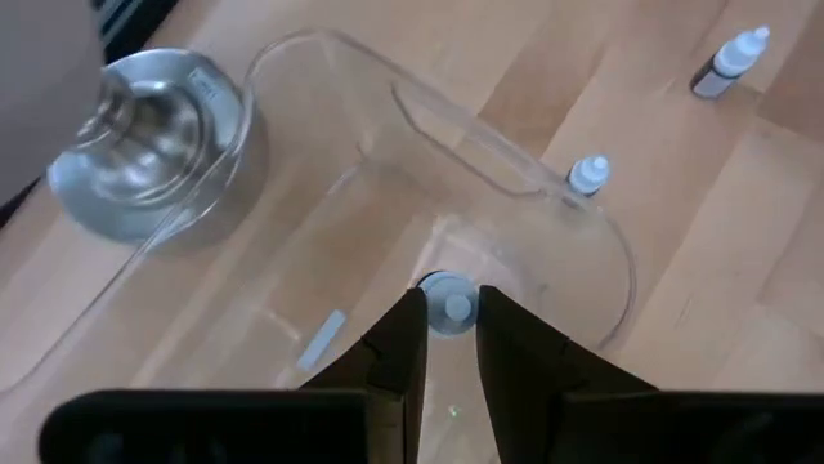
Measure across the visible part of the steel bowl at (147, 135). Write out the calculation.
Actual size ≈ 12.8 cm
Opposite edges: (105, 236), (204, 57)
Size in pixels = √((204 - 105)² + (236 - 57)²) = 205 px
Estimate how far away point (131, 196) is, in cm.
24.8
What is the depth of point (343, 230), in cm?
26.6
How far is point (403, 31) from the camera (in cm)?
29.4
